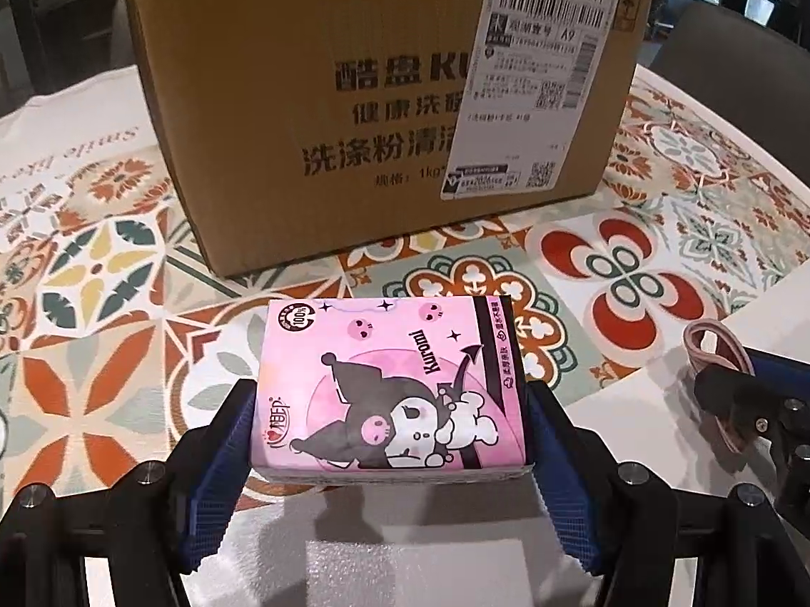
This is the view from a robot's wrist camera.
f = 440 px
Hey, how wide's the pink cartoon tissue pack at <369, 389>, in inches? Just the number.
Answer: 2.7
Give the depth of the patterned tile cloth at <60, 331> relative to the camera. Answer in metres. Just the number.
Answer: 0.180
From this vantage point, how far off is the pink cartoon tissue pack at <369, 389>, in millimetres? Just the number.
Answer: 108
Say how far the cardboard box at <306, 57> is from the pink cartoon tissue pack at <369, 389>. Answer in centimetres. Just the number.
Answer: 11.3
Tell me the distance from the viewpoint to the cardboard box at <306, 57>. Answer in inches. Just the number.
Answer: 5.5
